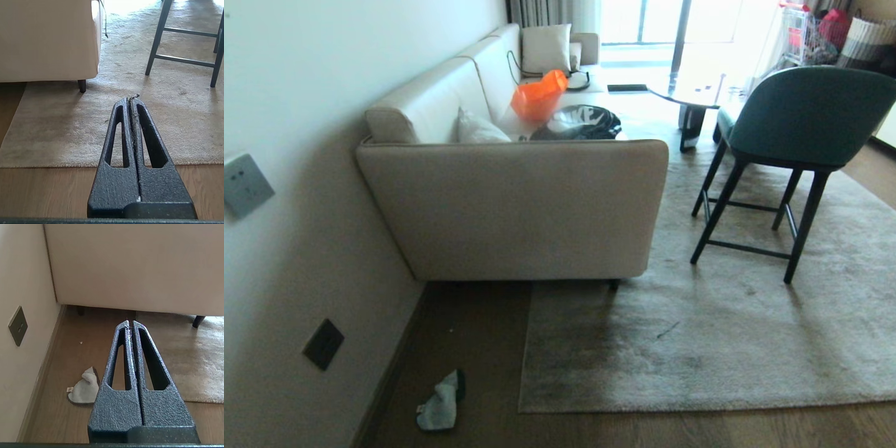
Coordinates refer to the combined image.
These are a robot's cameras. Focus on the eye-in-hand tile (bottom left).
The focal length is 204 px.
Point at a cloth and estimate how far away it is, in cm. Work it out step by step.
Position in the image: (83, 389)
Edges: (72, 403), (98, 378)
Size in the image = √((98 − 72)² + (403 − 378)²) = 36 px
Actual size ≈ 13.9 cm
Depth = focal length × actual size ÷ size in the image = 204 × 13.9 ÷ 36 = 78.8 cm
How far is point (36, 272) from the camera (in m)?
0.675
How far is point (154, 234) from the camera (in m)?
0.712
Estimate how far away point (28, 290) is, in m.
0.613
